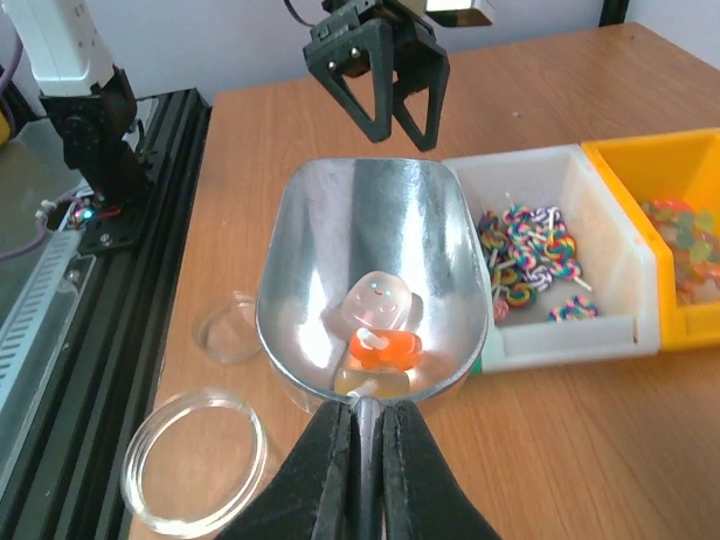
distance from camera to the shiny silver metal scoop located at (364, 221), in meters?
0.146
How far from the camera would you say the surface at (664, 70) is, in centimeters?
61.9
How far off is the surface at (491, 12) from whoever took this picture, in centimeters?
33.0
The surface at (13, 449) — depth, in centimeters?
34.9
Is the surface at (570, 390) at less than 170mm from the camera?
nope
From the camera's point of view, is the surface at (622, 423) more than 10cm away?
yep
